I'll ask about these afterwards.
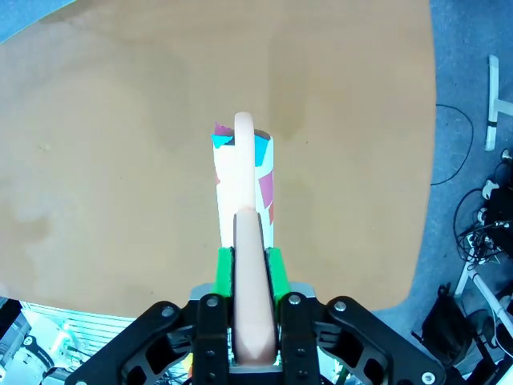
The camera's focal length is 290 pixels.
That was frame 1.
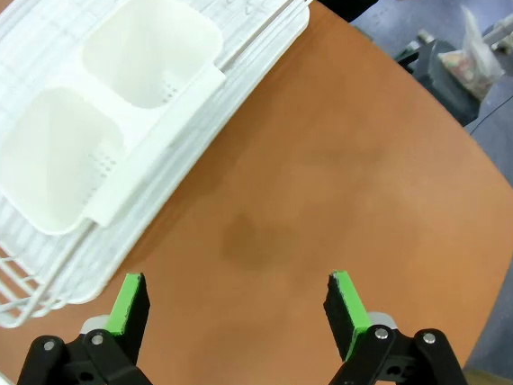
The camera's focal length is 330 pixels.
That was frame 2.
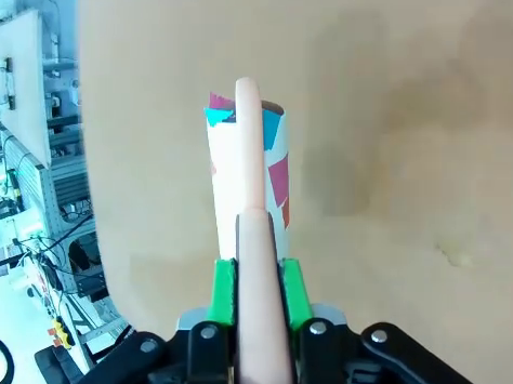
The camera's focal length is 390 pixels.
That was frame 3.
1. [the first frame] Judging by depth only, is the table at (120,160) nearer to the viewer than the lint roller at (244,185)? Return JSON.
{"result": false}
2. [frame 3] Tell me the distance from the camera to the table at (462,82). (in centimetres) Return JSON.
{"result_cm": 19.9}
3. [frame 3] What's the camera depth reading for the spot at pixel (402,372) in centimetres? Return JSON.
{"result_cm": 9.4}
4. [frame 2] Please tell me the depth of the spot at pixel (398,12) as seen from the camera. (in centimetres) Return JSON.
{"result_cm": 143.0}
